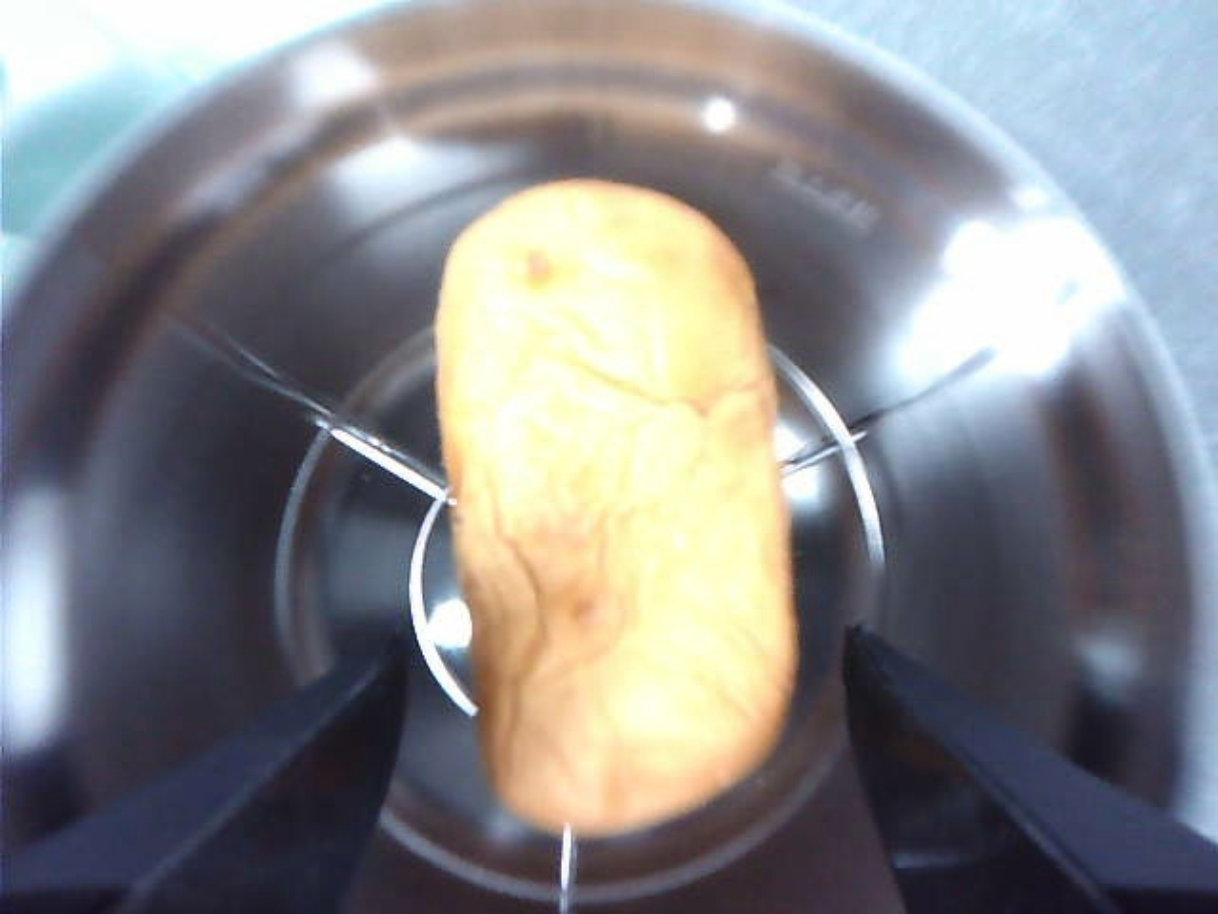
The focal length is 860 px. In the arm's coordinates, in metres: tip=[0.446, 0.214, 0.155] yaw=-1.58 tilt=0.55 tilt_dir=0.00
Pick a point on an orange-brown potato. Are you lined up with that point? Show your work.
Orange-brown potato: at (613, 503)
Where the gripper would land: (630, 660)
Gap right in the picture ≈ -0.002 m
Gap up in the picture ≈ 0.020 m
Picture right, in the arm's axes = (cos(yaw), sin(yaw)) = (cos(-1.58), sin(-1.58)) = (-0.009, -1.000)
Picture up, in the arm's axes = (-sin(yaw), cos(yaw)) = (1.000, -0.009)
Move = gap right × picture right + gap up × picture up = -0.002 × (-0.009, -1.000) + 0.020 × (1.000, -0.009) = (0.020, 0.002) m
Goal = tip + move = (0.446, 0.214) + (0.020, 0.002) = (0.466, 0.216) m
Distance to move = √(0.020² + 0.002²) = 0.02010 m
Lined up (within 0.02 m)? 0.02010 ≥ 0.02, so no
